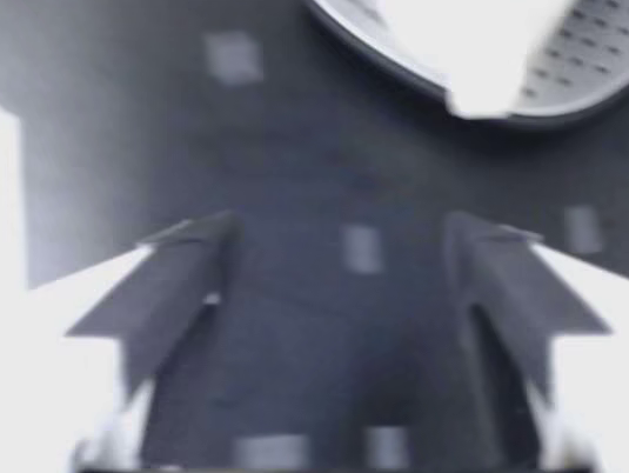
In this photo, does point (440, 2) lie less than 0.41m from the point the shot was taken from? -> Yes.
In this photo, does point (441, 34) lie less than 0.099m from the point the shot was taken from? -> No.
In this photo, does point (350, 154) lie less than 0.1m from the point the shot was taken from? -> No.
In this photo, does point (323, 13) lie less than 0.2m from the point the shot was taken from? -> No.
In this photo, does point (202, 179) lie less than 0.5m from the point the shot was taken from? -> Yes.
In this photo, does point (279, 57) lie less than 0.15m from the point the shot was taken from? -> No.
